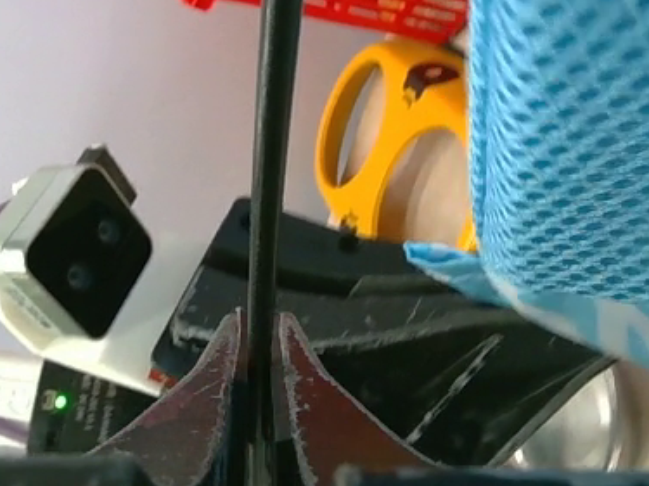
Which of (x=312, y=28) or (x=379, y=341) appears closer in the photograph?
(x=379, y=341)

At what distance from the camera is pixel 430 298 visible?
0.18 m

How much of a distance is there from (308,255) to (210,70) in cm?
56.3

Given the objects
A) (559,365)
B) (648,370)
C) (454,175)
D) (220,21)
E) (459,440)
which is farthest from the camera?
(220,21)

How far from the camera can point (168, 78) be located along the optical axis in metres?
0.70

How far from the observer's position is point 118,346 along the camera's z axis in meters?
0.20

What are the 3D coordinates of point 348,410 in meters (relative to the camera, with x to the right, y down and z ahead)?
(0.003, 0.023, 0.093)

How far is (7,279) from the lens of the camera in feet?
0.60

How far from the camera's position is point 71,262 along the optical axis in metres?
0.19

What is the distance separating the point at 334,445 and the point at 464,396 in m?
0.11

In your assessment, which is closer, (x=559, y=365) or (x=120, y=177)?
(x=559, y=365)

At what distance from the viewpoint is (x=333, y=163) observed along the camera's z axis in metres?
0.73

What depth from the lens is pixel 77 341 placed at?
0.20m

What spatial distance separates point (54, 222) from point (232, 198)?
0.58 meters

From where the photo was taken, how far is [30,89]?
0.65 m

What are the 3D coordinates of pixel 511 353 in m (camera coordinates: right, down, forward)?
(0.047, 0.028, 0.174)

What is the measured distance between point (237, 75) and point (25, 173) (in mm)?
246

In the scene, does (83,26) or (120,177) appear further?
(83,26)

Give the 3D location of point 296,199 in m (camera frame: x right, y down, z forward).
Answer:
(-0.033, -0.051, 0.796)

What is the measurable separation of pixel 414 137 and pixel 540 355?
15.71 inches

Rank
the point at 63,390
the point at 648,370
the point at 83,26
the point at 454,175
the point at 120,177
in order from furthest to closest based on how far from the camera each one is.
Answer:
the point at 83,26 > the point at 454,175 > the point at 648,370 > the point at 63,390 > the point at 120,177

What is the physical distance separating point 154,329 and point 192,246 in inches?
1.25

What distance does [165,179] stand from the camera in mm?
728
